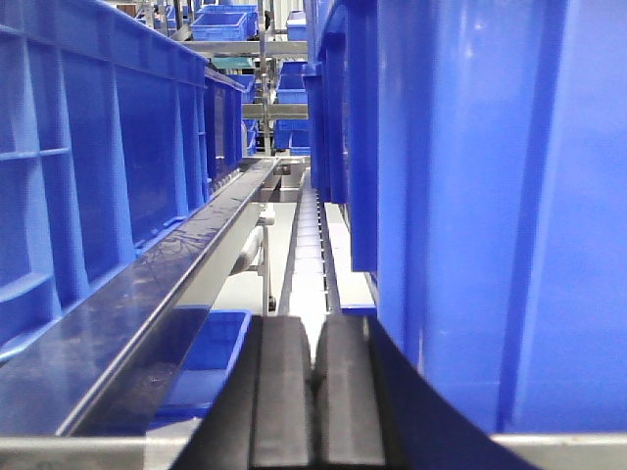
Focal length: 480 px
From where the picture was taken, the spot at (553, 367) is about 0.176 m away.
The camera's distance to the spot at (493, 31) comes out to 0.147 m.
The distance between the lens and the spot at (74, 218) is 0.248 m.
